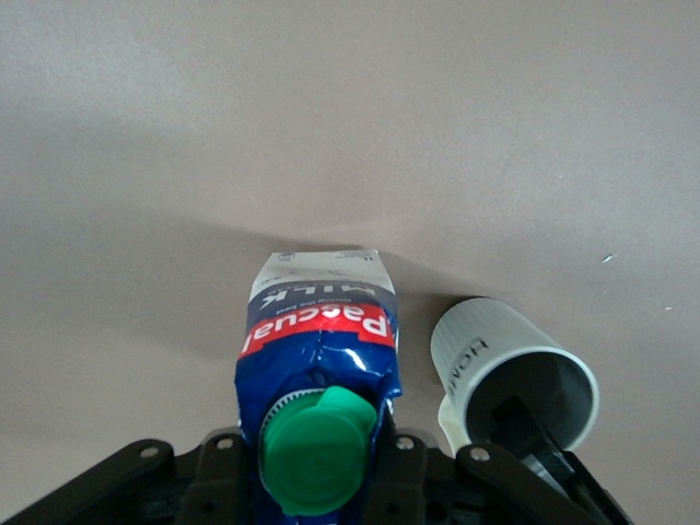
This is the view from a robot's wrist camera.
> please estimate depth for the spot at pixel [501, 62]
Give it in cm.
roughly 28.4 cm
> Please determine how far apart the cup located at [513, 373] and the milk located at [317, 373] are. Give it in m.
roughly 0.185 m
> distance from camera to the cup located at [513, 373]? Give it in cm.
roughly 26.4 cm
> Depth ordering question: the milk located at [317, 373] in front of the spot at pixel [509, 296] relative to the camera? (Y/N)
Y
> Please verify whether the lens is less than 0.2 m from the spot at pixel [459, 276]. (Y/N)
N
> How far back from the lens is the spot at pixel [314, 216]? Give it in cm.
roughly 30.5 cm
